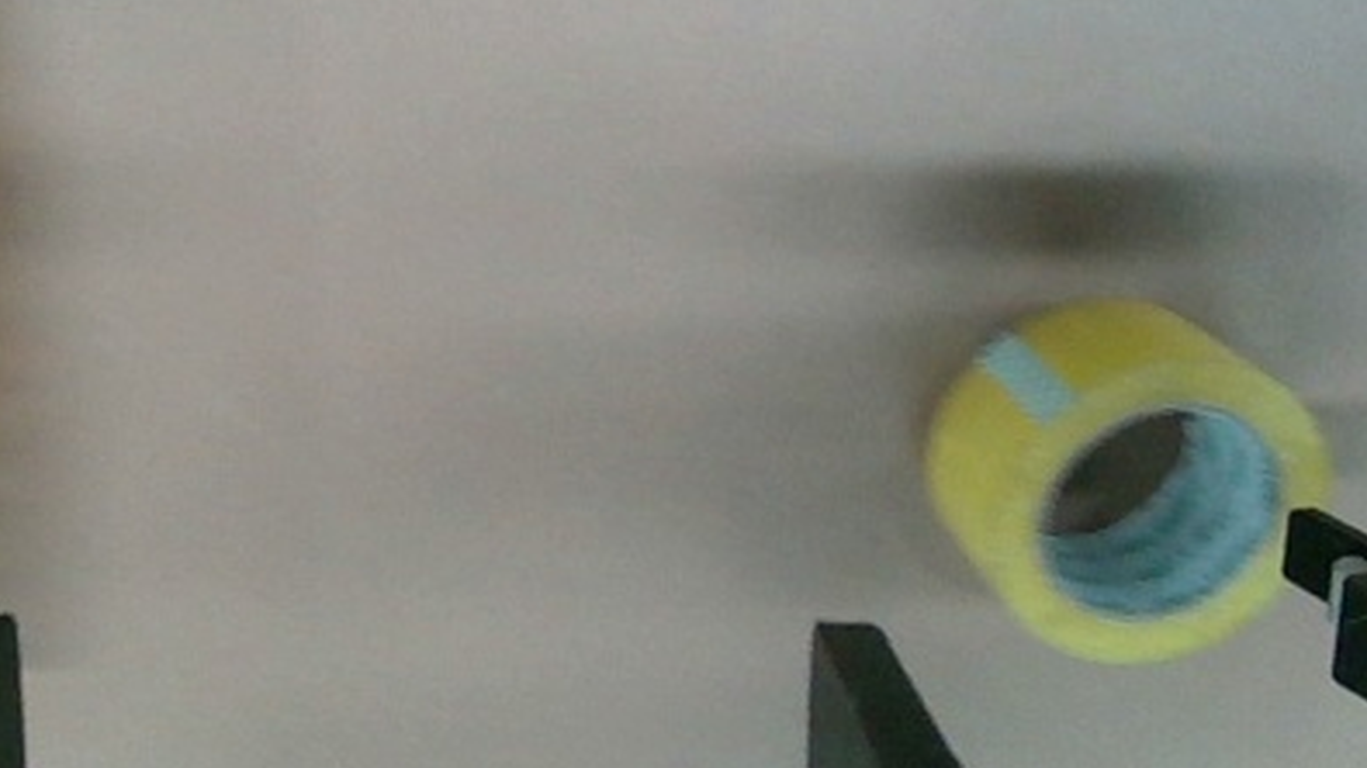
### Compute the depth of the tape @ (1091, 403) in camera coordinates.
~0.400 m.

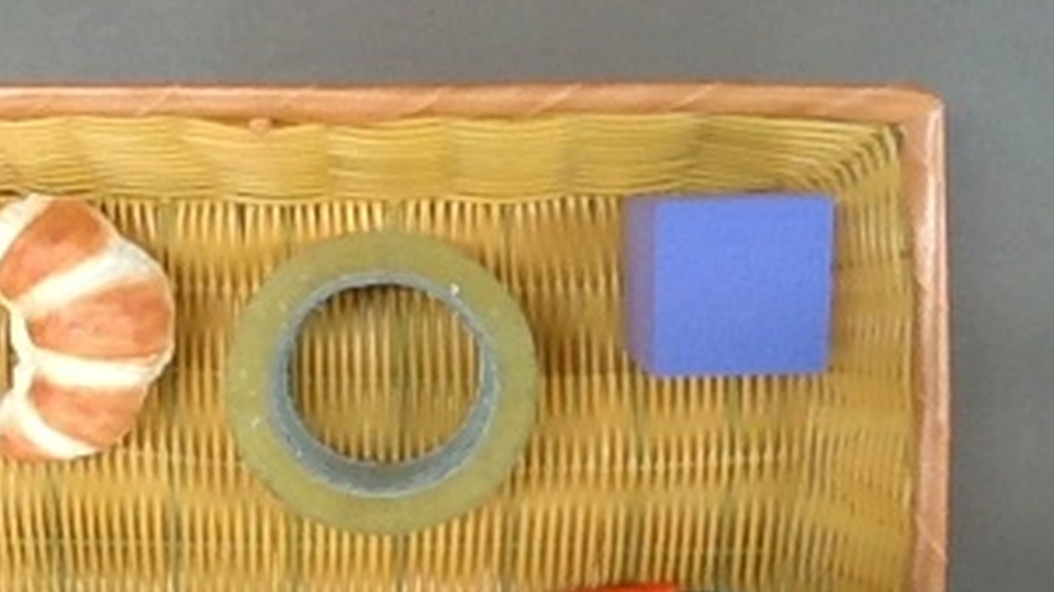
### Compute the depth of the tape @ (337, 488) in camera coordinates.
~0.495 m.

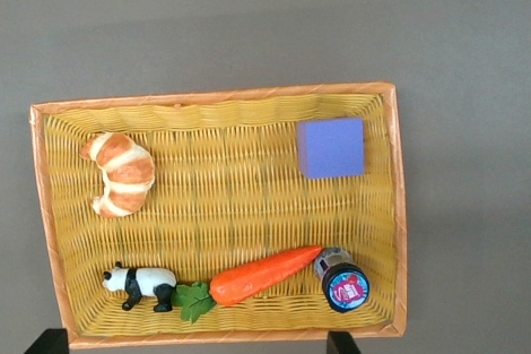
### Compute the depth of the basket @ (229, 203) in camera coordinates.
~0.540 m.

